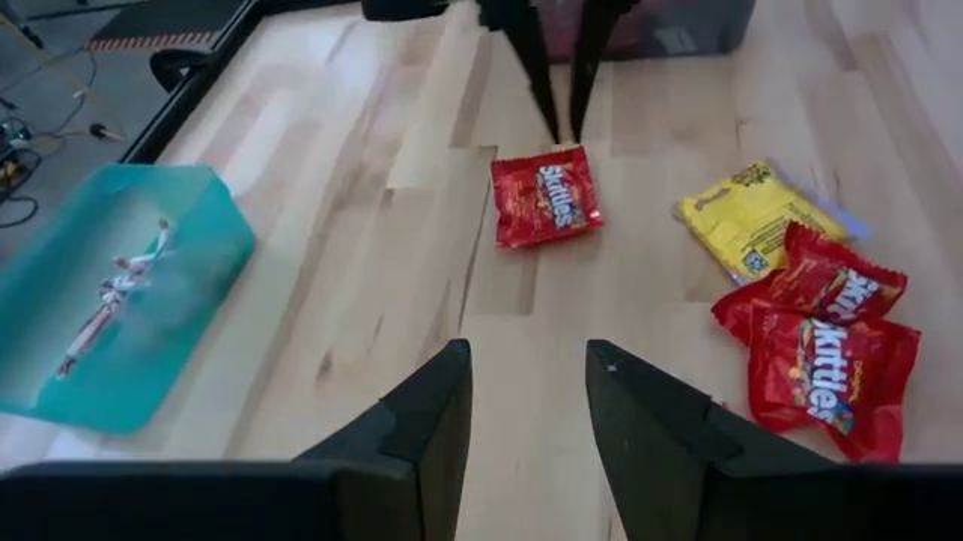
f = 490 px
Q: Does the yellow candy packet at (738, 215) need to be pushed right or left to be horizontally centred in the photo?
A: left
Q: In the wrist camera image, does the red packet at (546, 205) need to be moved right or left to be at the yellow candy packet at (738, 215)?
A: right
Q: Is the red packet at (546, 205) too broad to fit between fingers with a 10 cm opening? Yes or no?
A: no
